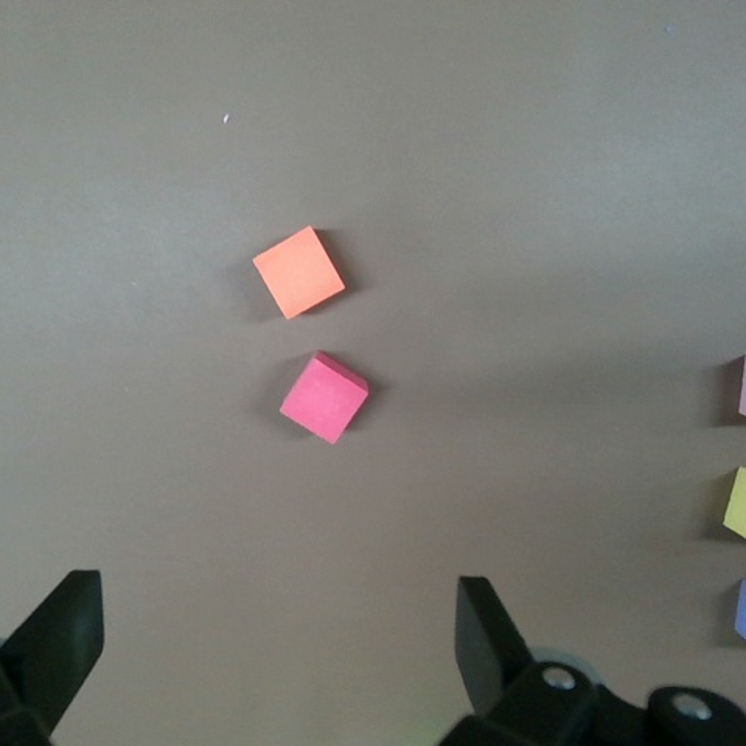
Find the depth of the pink block seen at (325, 397). Answer: 551 mm
gripper has to go right for the pink block seen at (325, 397)? Write 1 for yes and 0 for no. Answer: 1
how far up or down should you move the gripper, in its own frame, to line up on the pink block seen at (325, 397)? Answer: up 12 mm
